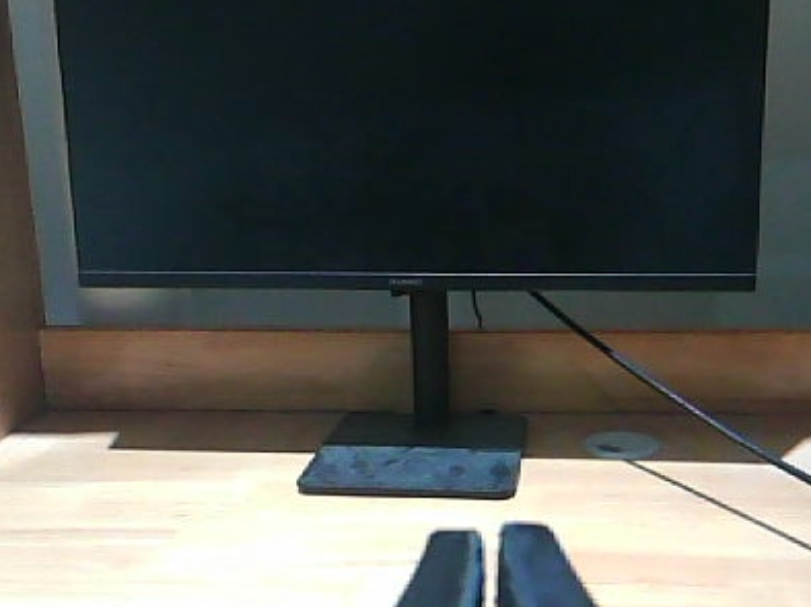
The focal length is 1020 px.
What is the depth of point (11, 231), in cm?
91.5
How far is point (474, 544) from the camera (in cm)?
12.2
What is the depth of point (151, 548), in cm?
70.5
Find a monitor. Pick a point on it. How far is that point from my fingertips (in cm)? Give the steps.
Where the fingertips would meet: pixel (489, 597), depth ≈ 12.0 cm
Monitor: pixel (408, 91), depth ≈ 76.7 cm
Ahead = object depth - fingertip depth = 76.7 - 12.0 = 64.7 cm
Right of the fingertips ≈ -6.0 cm
Down from the fingertips ≈ -22.0 cm
Straight-line distance = √(ahead² + right² + down²) = √(64.7² + (-6.0)² + (-22.0)²) = 68.6 cm
